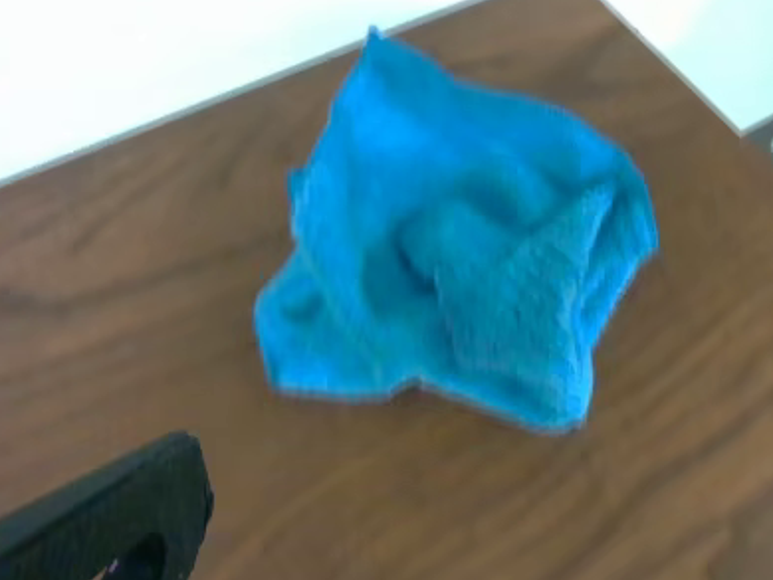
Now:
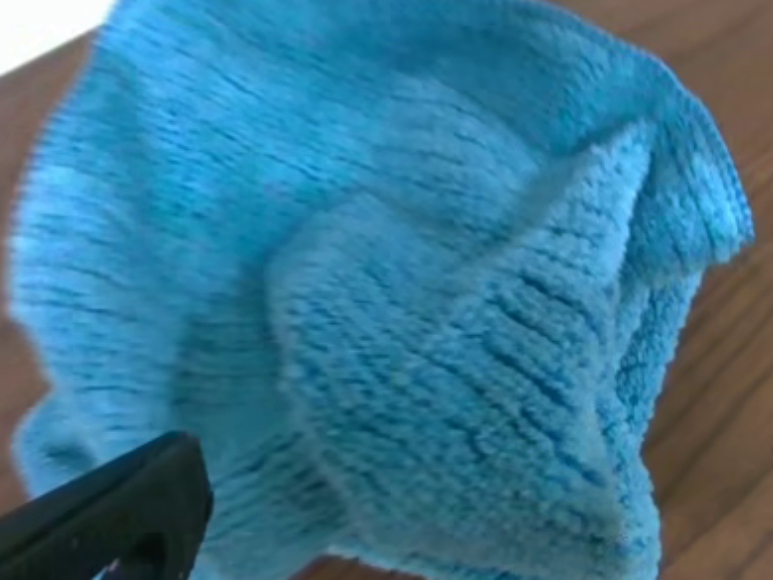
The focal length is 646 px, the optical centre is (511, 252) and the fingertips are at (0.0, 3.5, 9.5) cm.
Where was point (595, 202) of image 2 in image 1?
[583, 216]
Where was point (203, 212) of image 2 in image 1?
[378, 196]
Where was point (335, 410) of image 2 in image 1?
[458, 293]
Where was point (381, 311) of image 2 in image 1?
[479, 252]
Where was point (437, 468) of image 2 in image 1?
[500, 325]
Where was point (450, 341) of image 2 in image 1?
[511, 268]
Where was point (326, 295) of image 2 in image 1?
[454, 241]
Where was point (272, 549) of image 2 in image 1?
[408, 361]
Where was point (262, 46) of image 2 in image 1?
[415, 112]
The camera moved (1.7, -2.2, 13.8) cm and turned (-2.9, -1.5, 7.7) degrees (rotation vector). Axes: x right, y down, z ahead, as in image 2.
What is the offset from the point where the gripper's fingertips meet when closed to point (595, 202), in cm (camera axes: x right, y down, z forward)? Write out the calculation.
Same point in image 1: (583, 216)
Lens distortion: small, but there's too little parallax to triangulate reliably
Depth: about 13.3 cm
Right of the camera = (x - centre x) * depth / focal length = (595 - 511) * 13.3 / 646 = 1.7 cm
Down from the camera = (y - centre y) * depth / focal length = (202 - 252) * 13.3 / 646 = -1.0 cm
From the fingertips = (right, down, depth) - fingertips = (1.7, -1.0, 13.3) - (0.0, 3.5, 9.5) = (1.7, -4.5, 3.8) cm
Would the fingertips close on that exact spot? no
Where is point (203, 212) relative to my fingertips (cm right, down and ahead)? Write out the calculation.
Same point in image 1: (378, 196)
Lens distortion: small
Corrected for the turn = (378, 196) rotated by (2.9, 1.5, -7.7) degrees = (386, 181)
Shift in x = 386 - 203 = 183 px
Pixels from centre = 386 - 511 = -125 px
Depth = (focal length * move right - pixels from centre * move ahead) / shift = (646 * 1.7 - (-125) * 13.8) / 183 = (1098.2 - (-1725)) / 183 = 2823.2 / 183 = 15.4 cm
Right of the camera = (x - centre x) * depth / focal length = (203 - 511) * 15.4 / 646 = -7.3 cm
Down from the camera = (y - centre y) * depth / focal length = (212 - 252) * 15.4 / 646 = -1.0 cm
From the fingertips = (right, down, depth) - fingertips = (-7.3, -1.0, 15.4) - (0.0, 3.5, 9.5) = (-7.3, -4.5, 5.9) cm
Would the fingertips close on that exact spot? no
